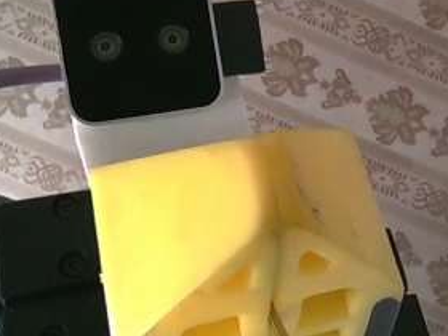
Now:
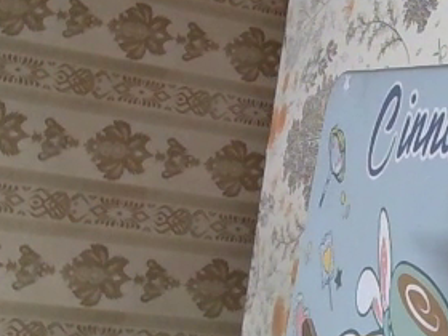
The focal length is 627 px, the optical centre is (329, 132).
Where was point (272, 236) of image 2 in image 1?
out of view
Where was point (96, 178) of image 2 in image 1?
[370, 138]
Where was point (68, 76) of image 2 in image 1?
[366, 31]
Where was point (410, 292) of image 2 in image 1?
out of view
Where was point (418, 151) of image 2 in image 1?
out of view
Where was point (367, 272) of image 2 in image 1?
out of view
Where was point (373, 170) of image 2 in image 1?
out of view
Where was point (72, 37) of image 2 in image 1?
out of view
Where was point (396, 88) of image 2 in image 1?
out of view
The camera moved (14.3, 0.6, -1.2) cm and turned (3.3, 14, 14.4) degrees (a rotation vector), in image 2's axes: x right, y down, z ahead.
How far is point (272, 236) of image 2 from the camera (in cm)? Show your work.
In image 1: out of view, so can't triangulate
Depth by eye ≈ 58.3 cm
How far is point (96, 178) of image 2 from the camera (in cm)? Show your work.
In image 1: (370, 138)
Lens distortion: small
Corrected for the turn = (370, 138) rotated by (-3.3, -14, -14.4) degrees = (222, 183)
Disparity in x = 222 - 96 = 126 px
Pixels from centre = 222 - 329 = -107 px
Depth = (focal length × move right - pixels from centre × move ahead) / disparity = (627 × 14.3 - (-107) × (-1.2)) / 126 = (8966.1 - 128.4) / 126 = 8837.7 / 126 = 70.1 cm
